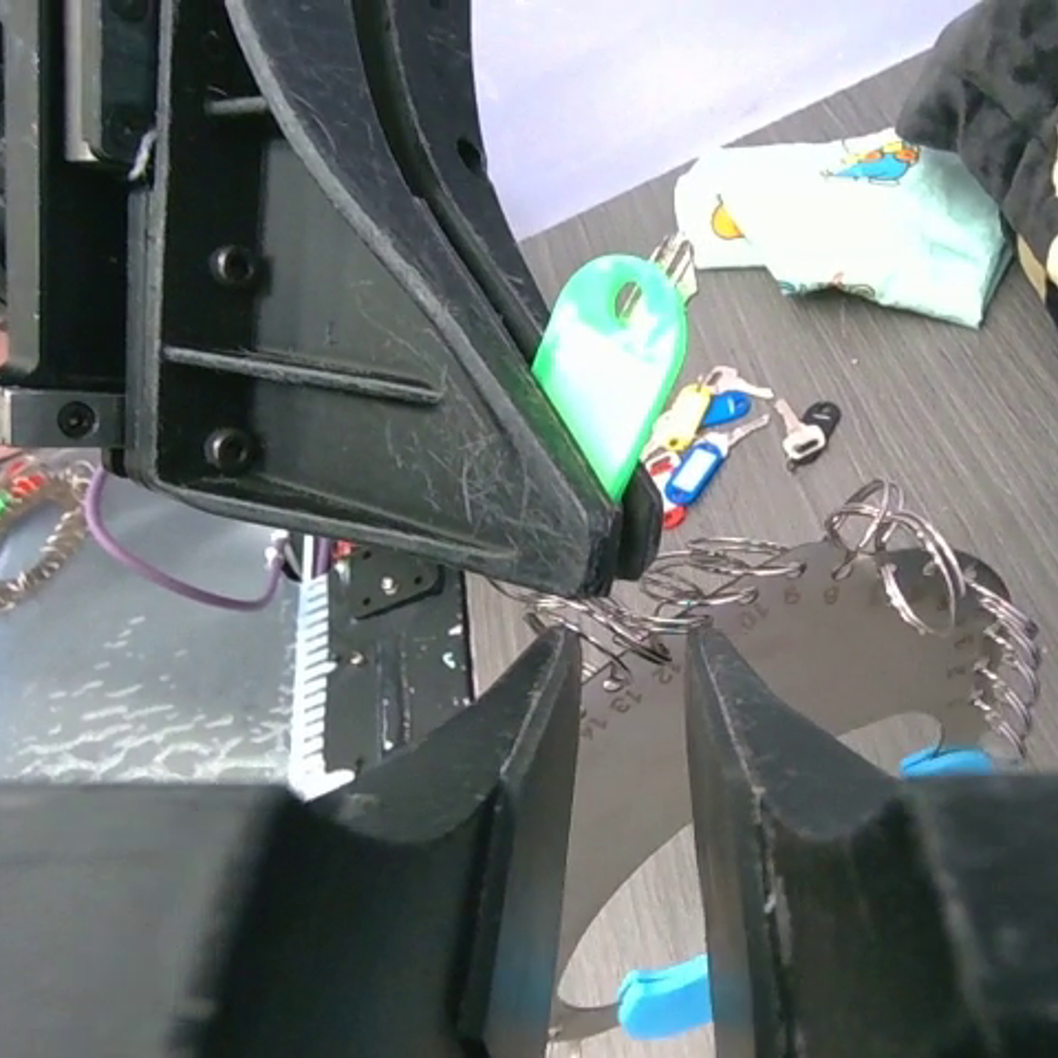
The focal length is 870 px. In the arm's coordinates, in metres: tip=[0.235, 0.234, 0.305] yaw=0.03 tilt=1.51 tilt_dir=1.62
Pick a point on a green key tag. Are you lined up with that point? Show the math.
Green key tag: pixel (609, 362)
Going straight down, the gripper lands at: (632, 642)
Offset right in the picture: about 0.012 m, ignoring height (the point only appears left of the landing spot because of the viewpoint)
Offset up in the picture: about 0.016 m
Picture right, in the arm's axes = (cos(yaw), sin(yaw)) = (cos(0.03), sin(0.03)) = (1.000, 0.030)
Picture up, in the arm's axes = (-sin(yaw), cos(yaw)) = (-0.030, 1.000)
Move = offset right * picture right + offset up * picture up = 0.012 * (1.000, 0.030) + 0.016 * (-0.030, 1.000) = (0.012, 0.016) m
Target = tip + move = (0.235, 0.234) + (0.012, 0.016) = (0.247, 0.250) m
Length of the move = sqrt(0.012^2 + 0.016^2) = 0.02000 m
Lined up (within 0.02 m)? 0.02000 >= 0.02, so no
